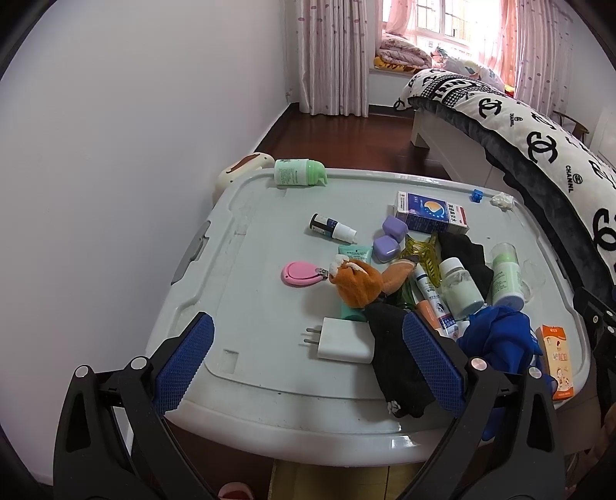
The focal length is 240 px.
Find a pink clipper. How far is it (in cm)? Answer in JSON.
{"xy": [302, 273], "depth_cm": 28.1}
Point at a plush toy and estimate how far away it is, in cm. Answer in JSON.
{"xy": [359, 285], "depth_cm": 20.4}
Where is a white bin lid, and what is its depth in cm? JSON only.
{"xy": [269, 365], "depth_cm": 21.3}
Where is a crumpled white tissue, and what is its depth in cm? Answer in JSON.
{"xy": [501, 200], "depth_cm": 35.8}
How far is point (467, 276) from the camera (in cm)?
22.6
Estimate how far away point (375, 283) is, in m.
0.209
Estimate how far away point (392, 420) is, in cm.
16.8
